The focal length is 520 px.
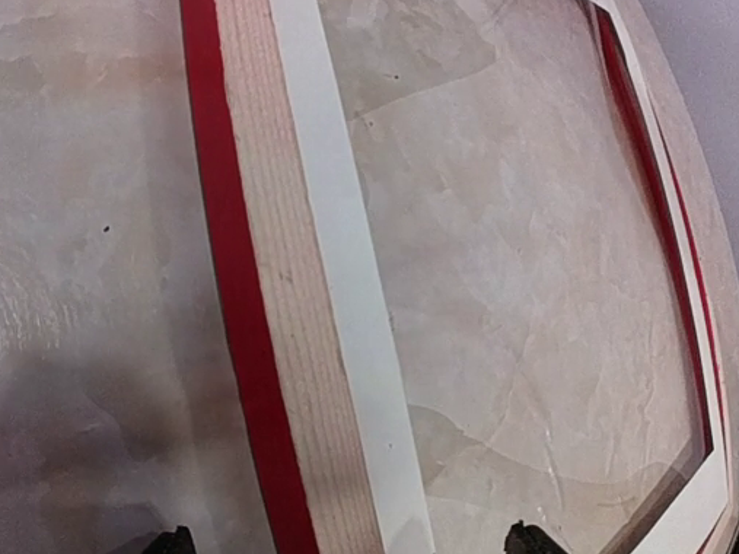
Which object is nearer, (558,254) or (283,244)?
(283,244)

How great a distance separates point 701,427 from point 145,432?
13.41 inches

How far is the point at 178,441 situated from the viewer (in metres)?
0.10

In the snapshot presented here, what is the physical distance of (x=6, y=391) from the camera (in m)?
0.08

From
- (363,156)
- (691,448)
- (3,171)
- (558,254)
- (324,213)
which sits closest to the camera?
(3,171)

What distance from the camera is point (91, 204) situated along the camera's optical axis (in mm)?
98

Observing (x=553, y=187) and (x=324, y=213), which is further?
(x=553, y=187)

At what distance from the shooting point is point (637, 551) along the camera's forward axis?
19.9 cm

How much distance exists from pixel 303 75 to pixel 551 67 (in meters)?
0.18

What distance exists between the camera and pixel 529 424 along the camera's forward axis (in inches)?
6.83

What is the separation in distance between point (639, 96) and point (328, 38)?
28.1cm

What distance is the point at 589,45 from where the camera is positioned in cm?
31.5

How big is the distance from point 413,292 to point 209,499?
81 mm

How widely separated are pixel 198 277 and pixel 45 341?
37mm

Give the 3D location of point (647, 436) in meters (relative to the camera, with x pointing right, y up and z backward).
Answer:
(0.150, -0.083, -0.240)

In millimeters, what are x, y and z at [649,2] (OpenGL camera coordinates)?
(386, 379, -567)

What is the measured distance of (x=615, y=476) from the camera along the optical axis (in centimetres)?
21.0

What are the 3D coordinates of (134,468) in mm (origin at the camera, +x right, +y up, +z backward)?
(-47, -38, -91)

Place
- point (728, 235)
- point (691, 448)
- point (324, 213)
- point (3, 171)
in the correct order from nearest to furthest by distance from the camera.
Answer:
point (3, 171)
point (324, 213)
point (691, 448)
point (728, 235)

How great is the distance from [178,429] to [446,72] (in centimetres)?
16.0

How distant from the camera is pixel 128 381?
3.74 inches

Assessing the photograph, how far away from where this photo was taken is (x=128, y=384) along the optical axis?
0.10 m

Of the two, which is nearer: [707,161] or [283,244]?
[283,244]
